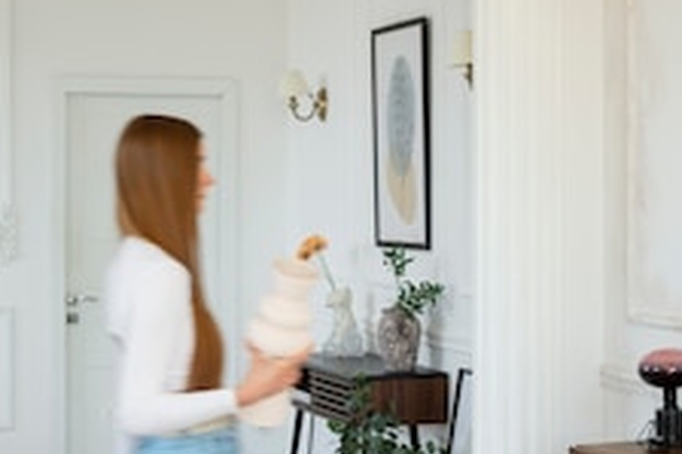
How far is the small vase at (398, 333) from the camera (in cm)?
716.4
